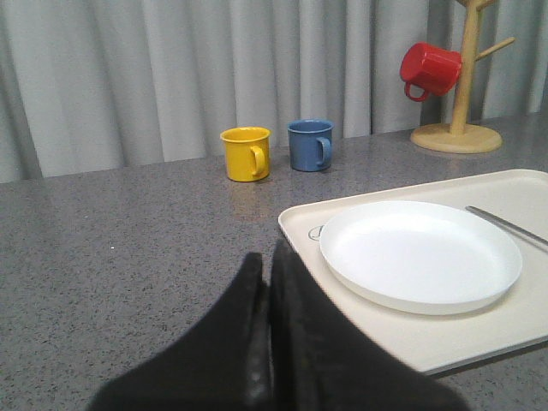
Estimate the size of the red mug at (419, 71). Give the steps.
True span ≈ 9.3 cm
Edge pixels: (401, 66), (455, 82)
Apparent span = √((455 − 401)² + (82 − 66)²) = 56 px
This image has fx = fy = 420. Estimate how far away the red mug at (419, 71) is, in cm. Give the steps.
Distance = focal length × true span ÷ apparent span = 420 × 9.3 ÷ 56 = 69.8 cm
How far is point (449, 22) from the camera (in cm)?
80.7
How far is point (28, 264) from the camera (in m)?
0.454
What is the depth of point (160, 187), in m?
0.643
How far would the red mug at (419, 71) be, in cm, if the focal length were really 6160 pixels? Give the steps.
Distance = focal length × true span ÷ apparent span = 6160 × 9.3 ÷ 56 = 1023.0 cm
